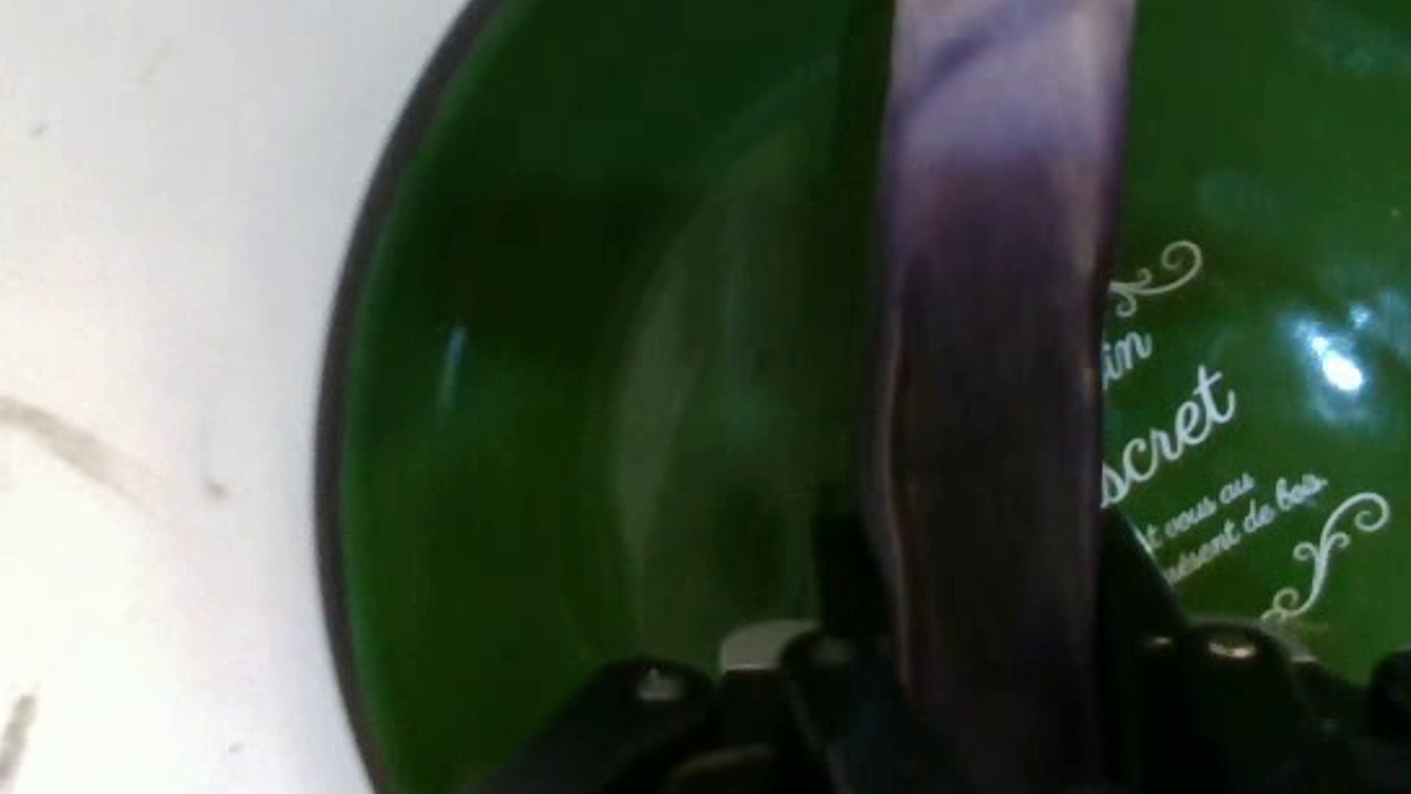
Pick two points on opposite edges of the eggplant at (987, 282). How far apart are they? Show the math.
Actual size ≈ 2.3 cm
Edges: (874, 282), (1105, 284)
Size in the image = √((1105 - 874)² + (284 - 282)²) = 231 px
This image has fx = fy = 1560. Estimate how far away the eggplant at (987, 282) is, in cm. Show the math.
Depth = focal length · actual size / size in the image = 1560 · 2.3 / 231 = 15.5 cm
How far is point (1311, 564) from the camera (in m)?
0.228
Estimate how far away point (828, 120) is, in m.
0.237
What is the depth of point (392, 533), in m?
0.238
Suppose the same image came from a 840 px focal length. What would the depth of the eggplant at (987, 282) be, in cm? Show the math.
Depth = focal length · actual size / size in the image = 840 · 2.3 / 231 = 8.4 cm
